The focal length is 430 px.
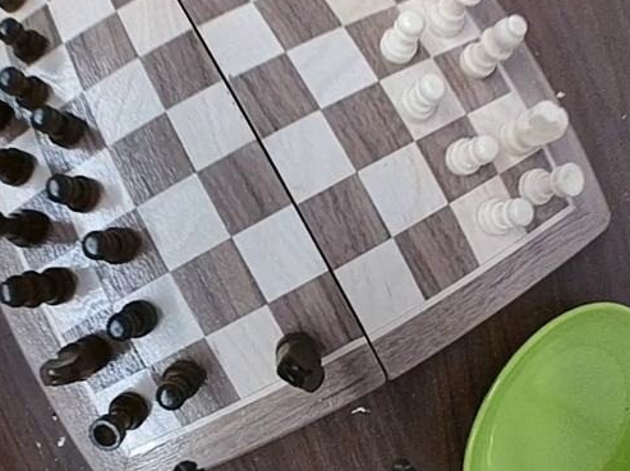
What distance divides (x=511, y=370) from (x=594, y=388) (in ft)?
0.24

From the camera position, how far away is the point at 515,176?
185 millimetres

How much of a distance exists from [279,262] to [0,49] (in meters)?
0.18

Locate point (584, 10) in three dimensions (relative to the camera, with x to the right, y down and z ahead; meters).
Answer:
(0.179, -0.147, 0.222)

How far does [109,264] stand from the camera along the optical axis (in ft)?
0.55

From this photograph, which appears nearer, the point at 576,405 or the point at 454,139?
the point at 454,139

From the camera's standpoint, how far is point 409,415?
20.3 cm

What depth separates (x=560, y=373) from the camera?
0.20m

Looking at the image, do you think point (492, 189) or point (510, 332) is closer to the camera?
point (492, 189)

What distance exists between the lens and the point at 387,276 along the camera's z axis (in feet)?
0.58

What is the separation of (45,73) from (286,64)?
0.376 ft

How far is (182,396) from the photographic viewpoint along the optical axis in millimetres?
145

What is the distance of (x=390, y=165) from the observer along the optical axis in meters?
0.18

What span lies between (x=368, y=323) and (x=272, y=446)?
8.2 centimetres

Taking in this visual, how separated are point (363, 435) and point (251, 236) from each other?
115mm

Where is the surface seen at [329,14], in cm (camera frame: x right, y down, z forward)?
(0.7, -10.0, 17.9)

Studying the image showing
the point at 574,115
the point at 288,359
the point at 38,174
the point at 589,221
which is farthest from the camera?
the point at 574,115

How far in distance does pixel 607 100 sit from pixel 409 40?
15.4 cm

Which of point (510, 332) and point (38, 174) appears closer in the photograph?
point (38, 174)

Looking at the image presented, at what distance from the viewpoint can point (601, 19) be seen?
0.22 metres

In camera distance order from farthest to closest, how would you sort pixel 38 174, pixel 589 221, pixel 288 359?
1. pixel 589 221
2. pixel 38 174
3. pixel 288 359

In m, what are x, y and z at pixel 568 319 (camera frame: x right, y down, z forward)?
(0.128, 0.041, 0.191)

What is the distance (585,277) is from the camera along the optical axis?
21.4 cm
